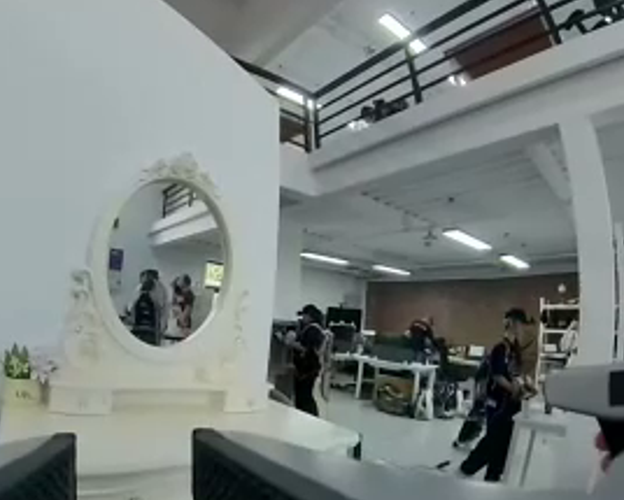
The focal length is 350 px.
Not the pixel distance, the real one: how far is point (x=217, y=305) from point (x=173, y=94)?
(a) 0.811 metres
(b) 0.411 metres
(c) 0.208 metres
(a) 0.811 metres
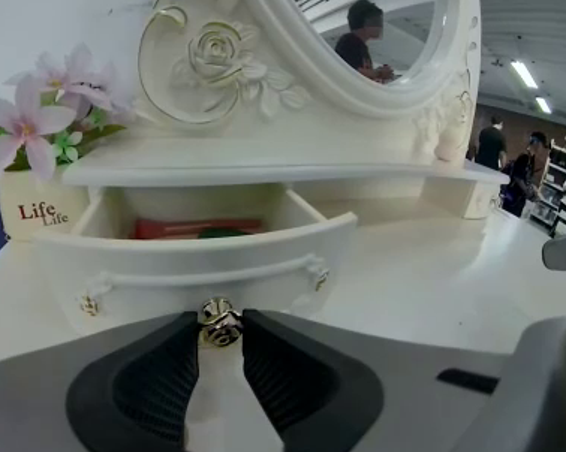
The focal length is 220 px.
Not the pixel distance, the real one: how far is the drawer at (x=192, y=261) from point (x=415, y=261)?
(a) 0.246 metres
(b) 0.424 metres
(a) 0.246 metres
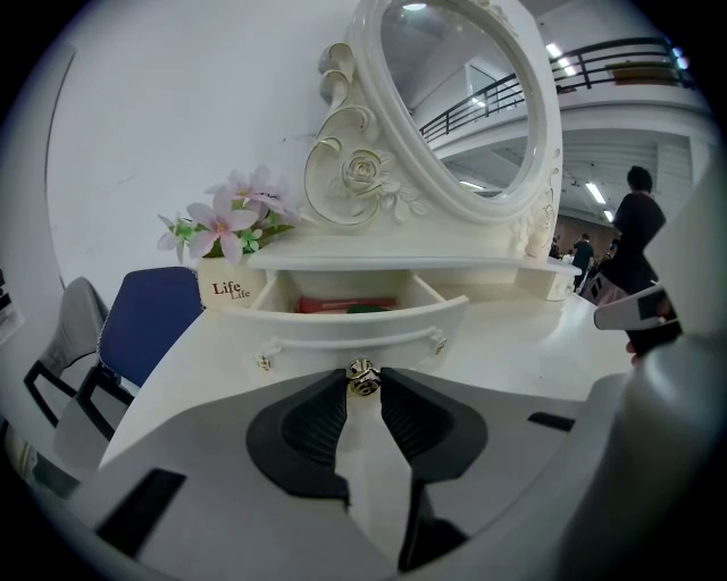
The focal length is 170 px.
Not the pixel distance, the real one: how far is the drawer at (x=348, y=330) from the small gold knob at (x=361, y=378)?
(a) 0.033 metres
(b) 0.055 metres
(a) 0.033 metres
